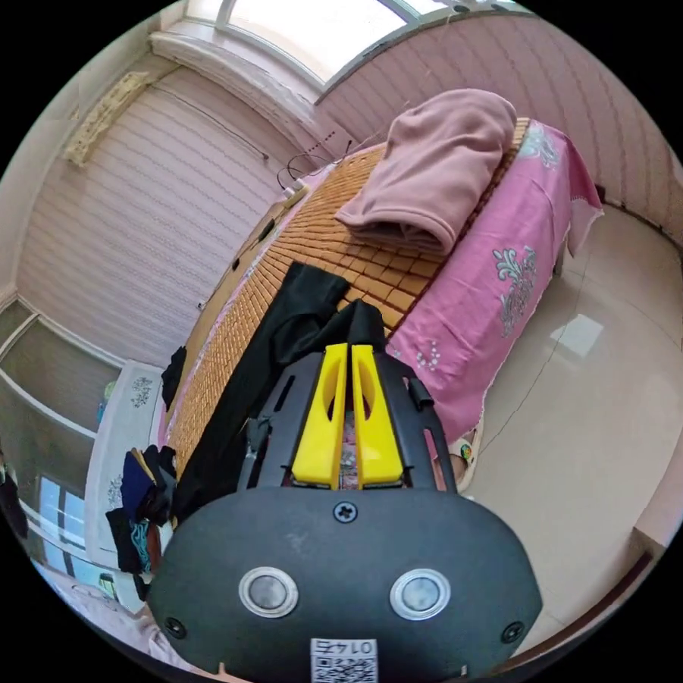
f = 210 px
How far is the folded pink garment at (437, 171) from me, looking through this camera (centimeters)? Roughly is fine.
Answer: Looks like 20 cm.
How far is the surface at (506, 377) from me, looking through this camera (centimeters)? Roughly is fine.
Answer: Looks like 53 cm.
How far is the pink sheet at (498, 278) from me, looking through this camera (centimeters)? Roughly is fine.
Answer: Looks like 20 cm.
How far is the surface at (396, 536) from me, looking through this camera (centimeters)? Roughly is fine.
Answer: Looks like 4 cm.
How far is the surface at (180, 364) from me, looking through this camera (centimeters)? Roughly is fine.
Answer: Looks like 144 cm.
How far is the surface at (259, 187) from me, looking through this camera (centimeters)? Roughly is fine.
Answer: Looks like 151 cm.
